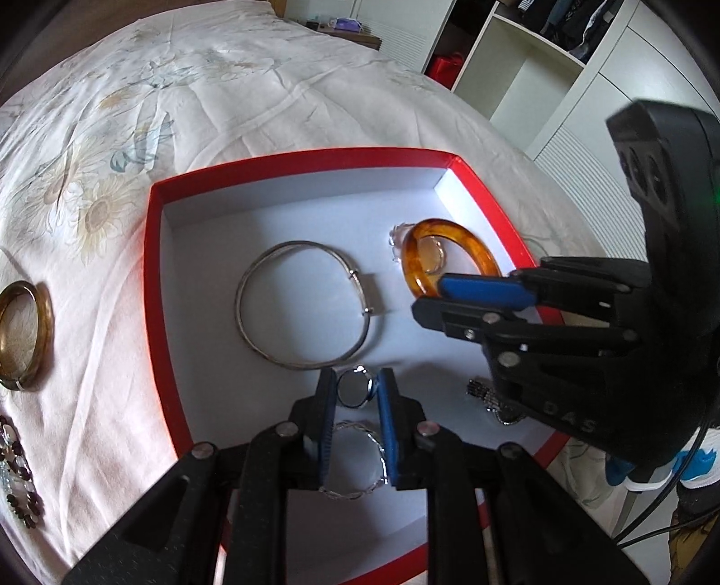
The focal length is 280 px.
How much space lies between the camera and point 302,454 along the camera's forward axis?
7.0 cm

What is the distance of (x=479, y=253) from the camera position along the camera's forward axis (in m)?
0.183

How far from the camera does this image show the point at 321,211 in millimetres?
168

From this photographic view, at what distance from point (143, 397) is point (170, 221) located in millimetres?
94

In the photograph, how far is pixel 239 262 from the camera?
0.138 m

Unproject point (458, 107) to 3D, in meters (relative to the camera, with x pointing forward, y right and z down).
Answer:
(0.290, 0.129, -0.243)

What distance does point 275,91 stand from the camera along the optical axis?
0.739ft

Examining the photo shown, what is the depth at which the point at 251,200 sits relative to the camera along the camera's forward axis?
0.147 metres

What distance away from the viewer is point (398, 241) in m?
0.171

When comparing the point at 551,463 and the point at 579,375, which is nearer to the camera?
the point at 579,375

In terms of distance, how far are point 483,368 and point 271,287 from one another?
131 millimetres

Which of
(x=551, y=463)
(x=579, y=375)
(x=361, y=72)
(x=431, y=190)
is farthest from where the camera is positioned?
(x=361, y=72)

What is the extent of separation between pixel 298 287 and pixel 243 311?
31 mm

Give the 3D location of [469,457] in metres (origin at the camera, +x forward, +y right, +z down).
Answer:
(0.064, 0.031, 0.046)

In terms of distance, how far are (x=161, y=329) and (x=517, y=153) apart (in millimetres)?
379

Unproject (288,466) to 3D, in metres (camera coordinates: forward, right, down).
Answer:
(0.066, -0.020, 0.049)

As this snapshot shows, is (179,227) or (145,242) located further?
(179,227)

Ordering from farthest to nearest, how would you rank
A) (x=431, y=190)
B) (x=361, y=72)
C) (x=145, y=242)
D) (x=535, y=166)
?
(x=361, y=72), (x=535, y=166), (x=431, y=190), (x=145, y=242)

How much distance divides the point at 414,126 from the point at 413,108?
0.045m

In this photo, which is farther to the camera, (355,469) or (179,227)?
(179,227)

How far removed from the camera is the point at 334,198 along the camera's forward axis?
0.176m

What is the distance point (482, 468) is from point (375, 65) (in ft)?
1.646

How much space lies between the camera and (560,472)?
128 mm
